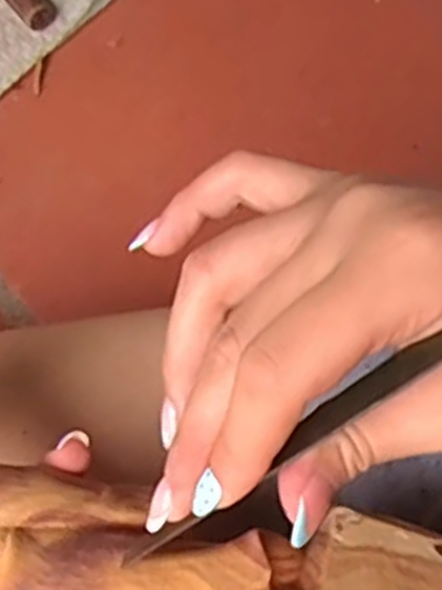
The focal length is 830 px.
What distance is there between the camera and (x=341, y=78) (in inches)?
22.62

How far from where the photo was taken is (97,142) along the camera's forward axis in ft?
1.79

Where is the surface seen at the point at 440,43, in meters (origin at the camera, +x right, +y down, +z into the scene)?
(0.147, -0.166, 0.579)

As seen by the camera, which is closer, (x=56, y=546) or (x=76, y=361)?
(x=56, y=546)

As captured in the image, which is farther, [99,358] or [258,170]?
[99,358]

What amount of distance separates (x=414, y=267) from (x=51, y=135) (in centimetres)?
40.5

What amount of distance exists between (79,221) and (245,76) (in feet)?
0.49

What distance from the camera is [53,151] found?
0.55 meters

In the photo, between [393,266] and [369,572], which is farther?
[369,572]

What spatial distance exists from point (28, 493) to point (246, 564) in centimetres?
6.7

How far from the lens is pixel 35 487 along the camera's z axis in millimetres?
245

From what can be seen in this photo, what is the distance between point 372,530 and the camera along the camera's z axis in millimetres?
245

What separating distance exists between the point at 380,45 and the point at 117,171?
19.9 centimetres

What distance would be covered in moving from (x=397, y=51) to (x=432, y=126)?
0.06m

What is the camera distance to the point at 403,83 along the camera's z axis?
1.878 feet

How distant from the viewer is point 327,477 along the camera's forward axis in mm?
203

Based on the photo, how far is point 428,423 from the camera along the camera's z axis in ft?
0.66

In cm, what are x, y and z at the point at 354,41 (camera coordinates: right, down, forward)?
(9.0, -16.8, 58.1)

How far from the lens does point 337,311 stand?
18.6 cm

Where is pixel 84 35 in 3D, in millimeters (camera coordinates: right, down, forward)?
(-91, -171, 581)

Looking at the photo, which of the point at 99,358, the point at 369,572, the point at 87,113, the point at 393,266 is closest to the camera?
the point at 393,266

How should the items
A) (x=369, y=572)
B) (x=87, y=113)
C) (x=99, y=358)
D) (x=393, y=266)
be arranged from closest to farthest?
(x=393, y=266), (x=369, y=572), (x=99, y=358), (x=87, y=113)
